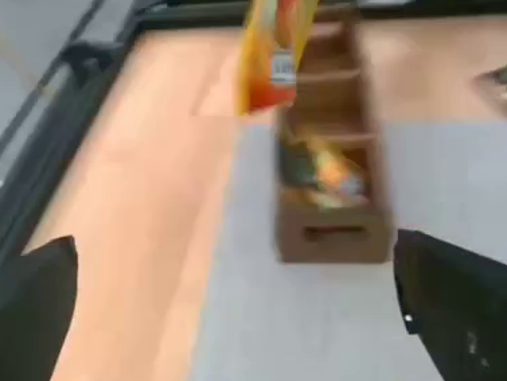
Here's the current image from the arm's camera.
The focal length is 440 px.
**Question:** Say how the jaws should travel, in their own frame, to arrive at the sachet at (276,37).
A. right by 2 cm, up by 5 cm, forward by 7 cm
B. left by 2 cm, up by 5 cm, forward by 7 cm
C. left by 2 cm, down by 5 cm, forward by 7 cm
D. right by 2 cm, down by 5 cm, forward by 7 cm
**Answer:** A

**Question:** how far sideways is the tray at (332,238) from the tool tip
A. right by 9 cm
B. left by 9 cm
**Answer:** A

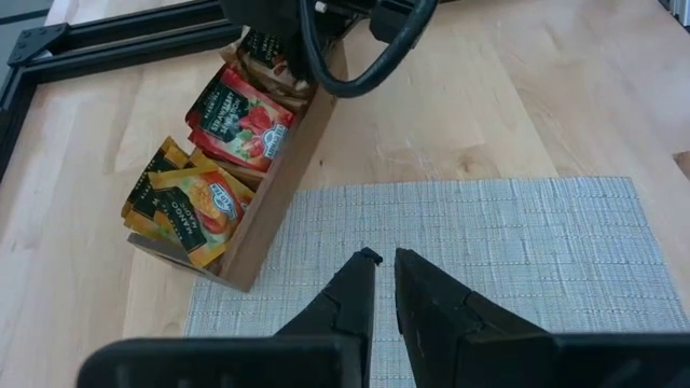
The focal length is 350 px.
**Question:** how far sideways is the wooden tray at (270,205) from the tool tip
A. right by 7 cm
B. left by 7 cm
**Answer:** B

